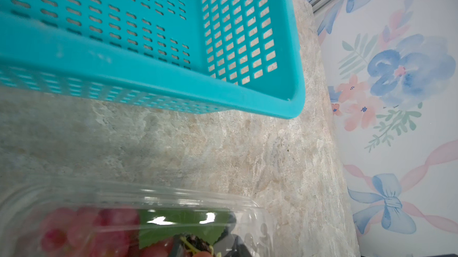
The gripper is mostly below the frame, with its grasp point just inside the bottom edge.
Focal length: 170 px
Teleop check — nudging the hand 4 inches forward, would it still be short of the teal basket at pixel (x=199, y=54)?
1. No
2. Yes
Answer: 2
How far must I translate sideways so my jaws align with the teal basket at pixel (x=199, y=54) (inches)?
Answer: 0.5 inches to the left.
